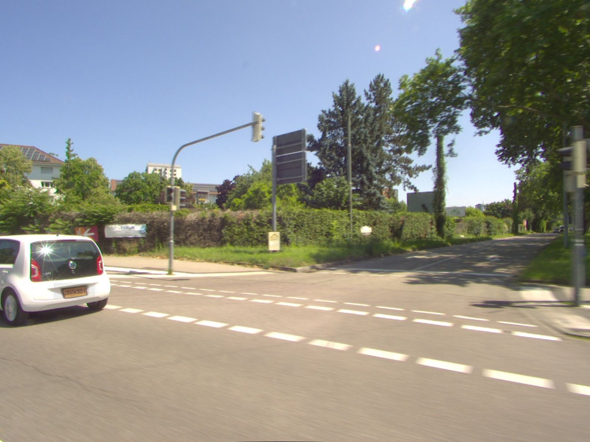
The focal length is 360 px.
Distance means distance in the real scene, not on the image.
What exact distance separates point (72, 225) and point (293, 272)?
13.3 metres

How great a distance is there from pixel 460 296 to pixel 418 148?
14422 millimetres

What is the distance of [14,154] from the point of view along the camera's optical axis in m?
53.0

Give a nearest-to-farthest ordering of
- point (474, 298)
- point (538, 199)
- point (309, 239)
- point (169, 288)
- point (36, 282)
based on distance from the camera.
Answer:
point (36, 282)
point (474, 298)
point (169, 288)
point (309, 239)
point (538, 199)

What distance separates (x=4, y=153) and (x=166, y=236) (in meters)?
50.9

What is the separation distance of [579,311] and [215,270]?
11154 mm

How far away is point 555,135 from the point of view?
3298cm

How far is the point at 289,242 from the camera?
873 inches

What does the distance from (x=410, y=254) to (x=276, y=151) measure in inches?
417

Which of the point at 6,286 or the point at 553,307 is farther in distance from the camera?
the point at 553,307

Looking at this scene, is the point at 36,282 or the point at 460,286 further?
the point at 460,286

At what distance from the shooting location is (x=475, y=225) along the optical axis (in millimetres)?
52296

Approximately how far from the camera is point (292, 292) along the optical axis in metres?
9.19

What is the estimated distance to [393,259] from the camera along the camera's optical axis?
62.9 ft

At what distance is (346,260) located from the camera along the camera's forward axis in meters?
17.2

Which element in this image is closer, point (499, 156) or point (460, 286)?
point (460, 286)

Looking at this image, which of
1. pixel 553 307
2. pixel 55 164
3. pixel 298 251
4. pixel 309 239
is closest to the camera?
pixel 553 307

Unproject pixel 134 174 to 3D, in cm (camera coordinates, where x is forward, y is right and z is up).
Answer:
(7237, -3272, 905)

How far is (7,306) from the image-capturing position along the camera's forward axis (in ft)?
19.1

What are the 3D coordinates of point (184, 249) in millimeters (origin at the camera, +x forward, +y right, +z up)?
(18817, -5806, -1440)

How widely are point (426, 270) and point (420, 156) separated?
9.81 meters

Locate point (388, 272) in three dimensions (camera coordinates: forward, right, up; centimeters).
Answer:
(1386, 351, -186)

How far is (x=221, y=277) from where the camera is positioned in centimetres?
1282
